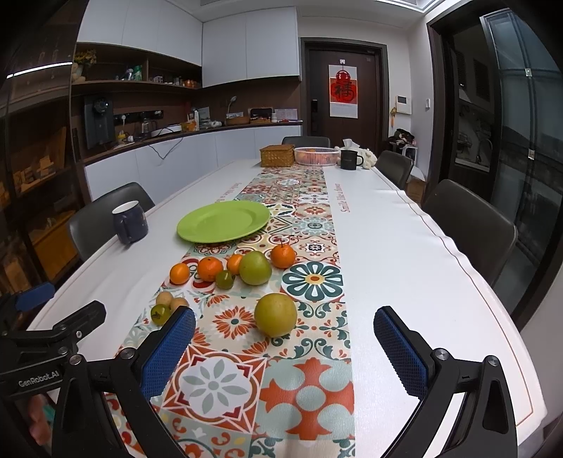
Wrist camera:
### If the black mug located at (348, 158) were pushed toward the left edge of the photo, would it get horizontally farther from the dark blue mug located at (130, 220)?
no

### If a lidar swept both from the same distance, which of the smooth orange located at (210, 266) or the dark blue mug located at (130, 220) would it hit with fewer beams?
the smooth orange

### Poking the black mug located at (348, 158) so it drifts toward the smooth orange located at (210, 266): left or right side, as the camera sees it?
right

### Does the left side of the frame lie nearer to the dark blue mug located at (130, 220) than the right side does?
yes

